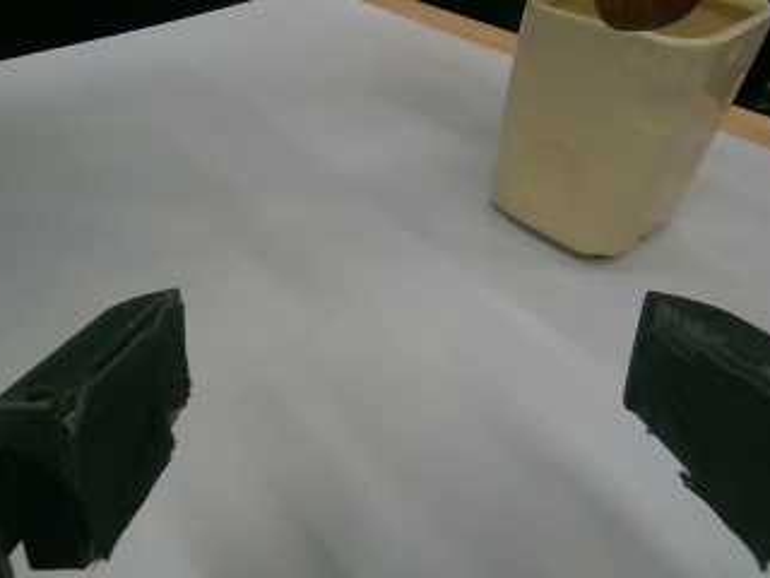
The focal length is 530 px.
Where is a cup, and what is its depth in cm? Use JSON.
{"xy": [617, 95], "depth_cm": 20.7}
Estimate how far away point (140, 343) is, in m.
0.075
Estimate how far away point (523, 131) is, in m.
0.248
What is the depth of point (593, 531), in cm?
17.1
